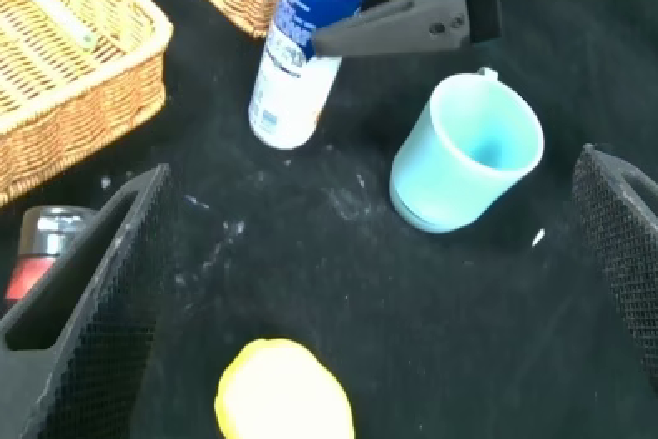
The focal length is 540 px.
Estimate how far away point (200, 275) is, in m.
0.331
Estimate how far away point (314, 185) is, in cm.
39.1
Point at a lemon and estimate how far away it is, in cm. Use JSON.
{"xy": [284, 418], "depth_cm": 25.4}
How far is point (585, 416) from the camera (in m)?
0.352
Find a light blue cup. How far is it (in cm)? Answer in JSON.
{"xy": [495, 125], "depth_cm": 36.4}
